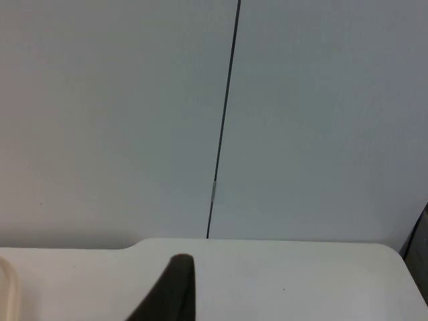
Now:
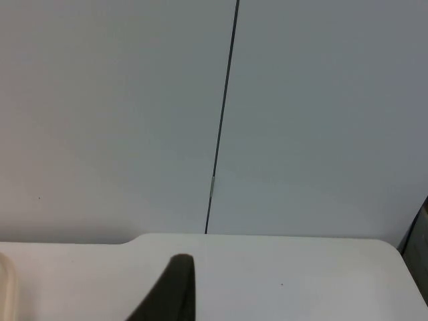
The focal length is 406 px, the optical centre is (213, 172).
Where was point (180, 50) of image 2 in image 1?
[181, 54]
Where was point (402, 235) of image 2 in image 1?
[404, 239]
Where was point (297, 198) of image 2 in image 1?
[299, 201]
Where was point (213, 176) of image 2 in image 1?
[214, 179]
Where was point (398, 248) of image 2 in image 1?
[400, 252]
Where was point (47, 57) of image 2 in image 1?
[50, 61]
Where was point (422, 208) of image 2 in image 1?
[424, 212]
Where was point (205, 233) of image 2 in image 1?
[207, 238]
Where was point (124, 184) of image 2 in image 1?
[126, 188]
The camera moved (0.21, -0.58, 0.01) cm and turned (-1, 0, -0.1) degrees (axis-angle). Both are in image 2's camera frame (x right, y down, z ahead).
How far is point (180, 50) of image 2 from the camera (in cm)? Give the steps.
In image 1: (181, 54)
Lens distortion: small
Without the rotation = (181, 54) rotated by (1, 0, 0.1) degrees = (181, 46)
Disparity in y = 46 - 50 = -4 px, too small to triangulate
Depth ≈ 54.4 cm
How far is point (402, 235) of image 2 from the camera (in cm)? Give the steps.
In image 1: (404, 239)
Lens distortion: small
Without the rotation = (404, 239) rotated by (1, 0, 0.1) degrees = (403, 232)
Disparity in y = 232 - 235 = -3 px, too small to triangulate
Depth ≈ 81.7 cm
